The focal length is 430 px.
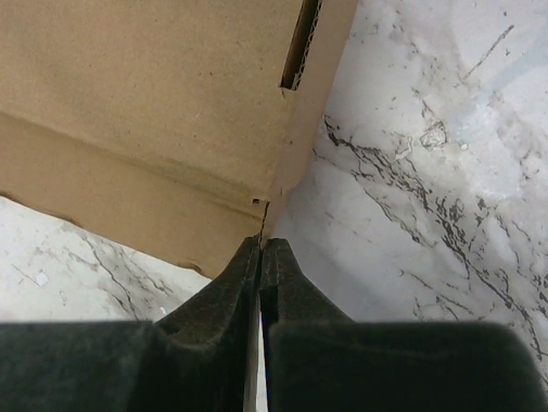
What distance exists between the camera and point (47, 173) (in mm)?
179

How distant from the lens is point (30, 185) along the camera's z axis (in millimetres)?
184

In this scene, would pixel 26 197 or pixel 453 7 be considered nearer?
pixel 453 7

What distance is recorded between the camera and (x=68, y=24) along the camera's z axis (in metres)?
0.121

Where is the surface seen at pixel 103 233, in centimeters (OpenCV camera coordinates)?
(-7.3, 1.2, 18.6)

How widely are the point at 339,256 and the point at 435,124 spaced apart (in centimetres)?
6.1

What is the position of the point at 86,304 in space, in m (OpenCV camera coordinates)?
(-0.088, 0.046, 0.203)

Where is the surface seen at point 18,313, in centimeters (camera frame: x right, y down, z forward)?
(-12.6, 5.3, 21.4)

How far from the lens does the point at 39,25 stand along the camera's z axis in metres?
0.123

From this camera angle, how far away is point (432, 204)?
0.156 metres

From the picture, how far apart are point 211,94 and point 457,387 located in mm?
99

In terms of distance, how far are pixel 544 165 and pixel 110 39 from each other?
0.146 metres

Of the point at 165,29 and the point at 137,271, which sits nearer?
the point at 165,29

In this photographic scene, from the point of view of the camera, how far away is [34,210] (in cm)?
19.8

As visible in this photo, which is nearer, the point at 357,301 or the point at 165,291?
the point at 357,301

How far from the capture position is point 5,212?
0.666ft

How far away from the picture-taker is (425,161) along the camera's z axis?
6.04 inches

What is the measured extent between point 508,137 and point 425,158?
28 mm

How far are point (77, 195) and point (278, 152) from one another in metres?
0.109

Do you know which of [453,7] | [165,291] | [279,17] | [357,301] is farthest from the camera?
[165,291]

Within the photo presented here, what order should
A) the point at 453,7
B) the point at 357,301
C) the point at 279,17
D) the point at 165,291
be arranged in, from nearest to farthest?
the point at 279,17, the point at 453,7, the point at 357,301, the point at 165,291

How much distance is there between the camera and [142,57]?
0.385ft

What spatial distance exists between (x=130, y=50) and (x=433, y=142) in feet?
0.344
